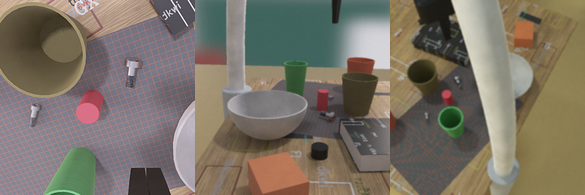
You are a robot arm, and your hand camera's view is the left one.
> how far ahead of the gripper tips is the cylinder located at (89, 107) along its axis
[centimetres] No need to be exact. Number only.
18
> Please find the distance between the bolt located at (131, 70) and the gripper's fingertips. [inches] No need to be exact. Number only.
8
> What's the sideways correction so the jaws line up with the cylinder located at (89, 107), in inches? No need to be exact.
left 2
